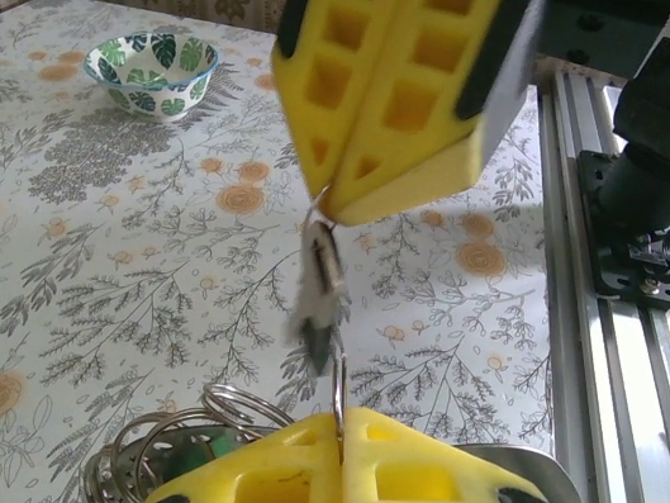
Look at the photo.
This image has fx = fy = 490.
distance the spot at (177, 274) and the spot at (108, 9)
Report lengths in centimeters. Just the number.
53.4

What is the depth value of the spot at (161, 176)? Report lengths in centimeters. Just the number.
42.9

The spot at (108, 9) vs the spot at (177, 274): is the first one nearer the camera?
no

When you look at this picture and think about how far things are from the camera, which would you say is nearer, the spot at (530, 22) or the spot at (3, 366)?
spot at (530, 22)

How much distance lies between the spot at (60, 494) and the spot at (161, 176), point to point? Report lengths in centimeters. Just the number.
26.5

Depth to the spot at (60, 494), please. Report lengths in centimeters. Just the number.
24.1

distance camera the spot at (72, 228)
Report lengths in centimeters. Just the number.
37.5

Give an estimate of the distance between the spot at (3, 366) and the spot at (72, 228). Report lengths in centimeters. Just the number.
12.2

